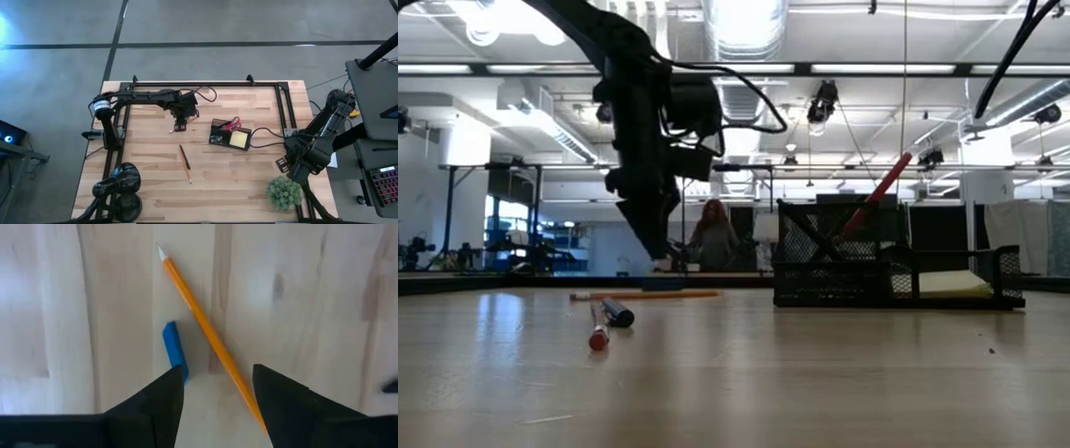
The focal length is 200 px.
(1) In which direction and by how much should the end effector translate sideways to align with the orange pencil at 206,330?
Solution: 6mm to the left, more or less.
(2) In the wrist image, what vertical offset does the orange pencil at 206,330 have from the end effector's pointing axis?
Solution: Looks like 9mm up.
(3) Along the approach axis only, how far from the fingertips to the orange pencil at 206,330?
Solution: 46mm from the fingertips.
